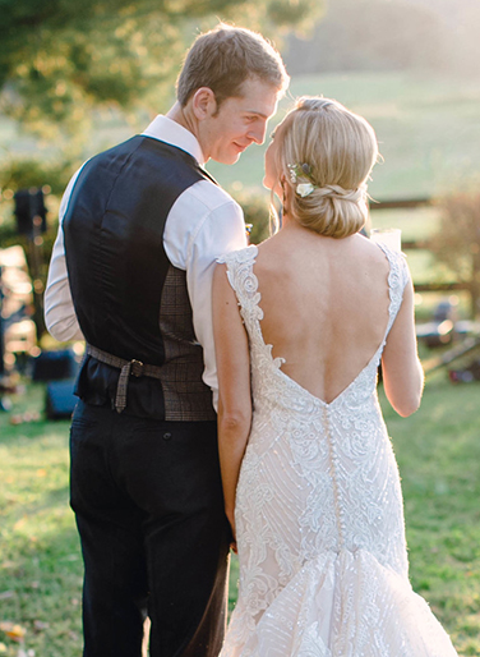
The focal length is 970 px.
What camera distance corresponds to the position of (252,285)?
232 cm

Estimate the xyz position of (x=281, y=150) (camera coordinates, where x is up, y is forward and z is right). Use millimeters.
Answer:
(419, 2349, 99)

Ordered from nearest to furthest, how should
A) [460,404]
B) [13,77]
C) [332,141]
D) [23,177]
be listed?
1. [332,141]
2. [460,404]
3. [13,77]
4. [23,177]

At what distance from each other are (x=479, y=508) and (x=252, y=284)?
14.2 ft

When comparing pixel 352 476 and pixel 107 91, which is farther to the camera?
pixel 107 91

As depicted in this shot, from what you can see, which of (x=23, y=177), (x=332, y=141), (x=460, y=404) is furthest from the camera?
(x=23, y=177)

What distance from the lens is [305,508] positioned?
241 centimetres

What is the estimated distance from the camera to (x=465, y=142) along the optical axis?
36276 millimetres

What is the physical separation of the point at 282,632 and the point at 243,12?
488 inches

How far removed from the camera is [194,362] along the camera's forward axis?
246 cm

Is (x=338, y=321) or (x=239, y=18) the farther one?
(x=239, y=18)

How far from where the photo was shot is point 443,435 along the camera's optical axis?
8.04m

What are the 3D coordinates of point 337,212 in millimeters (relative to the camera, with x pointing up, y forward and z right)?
(271, 2323, 232)

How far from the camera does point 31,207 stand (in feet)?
37.6

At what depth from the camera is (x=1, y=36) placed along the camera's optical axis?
11.1 meters

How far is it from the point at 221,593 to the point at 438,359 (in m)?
8.67

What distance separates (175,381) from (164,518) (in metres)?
0.35

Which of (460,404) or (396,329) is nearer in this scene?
(396,329)

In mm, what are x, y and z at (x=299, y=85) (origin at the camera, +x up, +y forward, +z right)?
(9010, 37148, 2234)

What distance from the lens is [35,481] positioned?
727 cm

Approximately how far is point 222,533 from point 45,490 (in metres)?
4.76

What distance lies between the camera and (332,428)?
2415mm

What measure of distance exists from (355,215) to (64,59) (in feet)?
37.0
